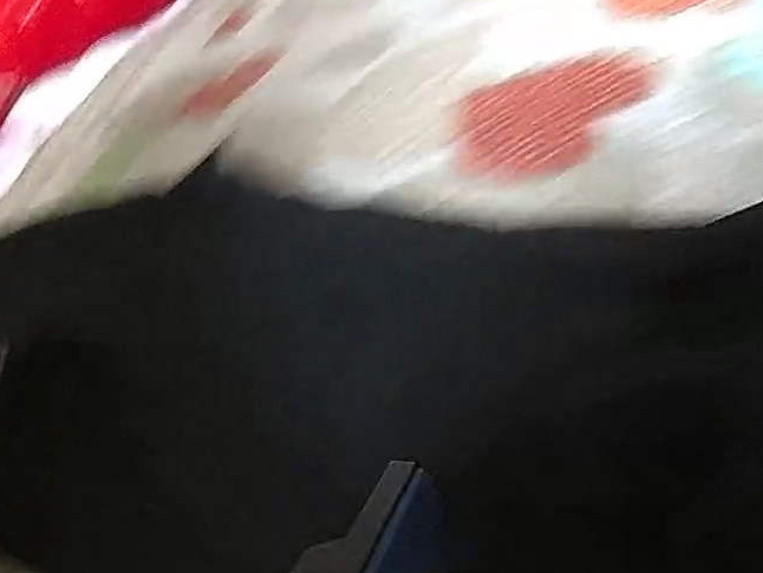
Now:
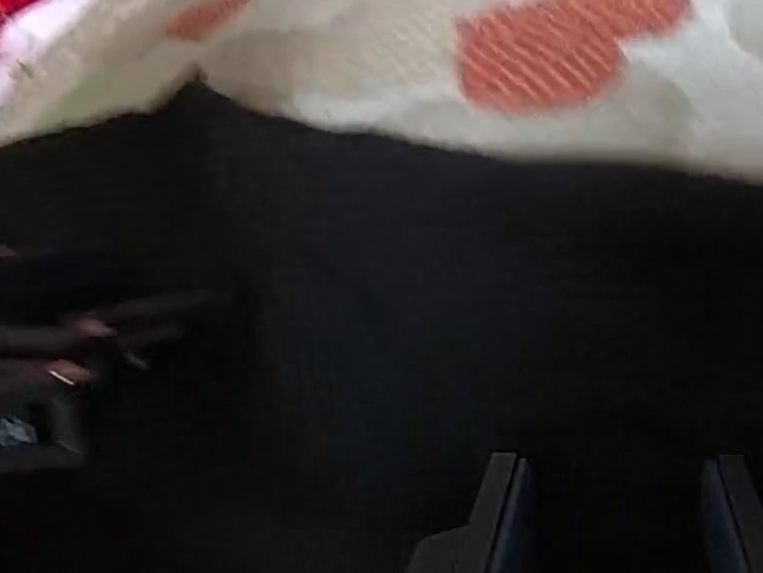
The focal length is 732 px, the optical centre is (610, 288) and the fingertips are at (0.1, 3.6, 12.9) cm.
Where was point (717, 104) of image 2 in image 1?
[677, 162]
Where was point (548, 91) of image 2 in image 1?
[532, 159]
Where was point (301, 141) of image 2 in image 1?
[320, 210]
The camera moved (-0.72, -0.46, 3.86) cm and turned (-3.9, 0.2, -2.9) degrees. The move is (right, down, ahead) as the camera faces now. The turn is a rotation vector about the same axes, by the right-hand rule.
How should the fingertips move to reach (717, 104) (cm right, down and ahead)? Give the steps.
Match in image 1: (677, 162)
Lens distortion: too large to triangulate
Estimated depth ≈ 22.0 cm
Right of the camera ≈ 3.3 cm
Down from the camera ≈ -5.7 cm
From the fingertips = (right, down, depth) − fingertips = (3.3, -5.7, 22.0) − (0.1, 3.6, 12.9) = (3.2, -9.3, 9.1) cm
If I closed now, would that point be between the fingertips? no
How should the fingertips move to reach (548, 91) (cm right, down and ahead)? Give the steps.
Match in image 1: (532, 159)
Lens distortion: too large to triangulate
Estimated depth ≈ 23.8 cm
Right of the camera ≈ -2.1 cm
Down from the camera ≈ -6.6 cm
From the fingertips = (right, down, depth) − fingertips = (-2.1, -6.6, 23.8) − (0.1, 3.6, 12.9) = (-2.2, -10.2, 10.9) cm
If I closed now, would that point be between the fingertips? no
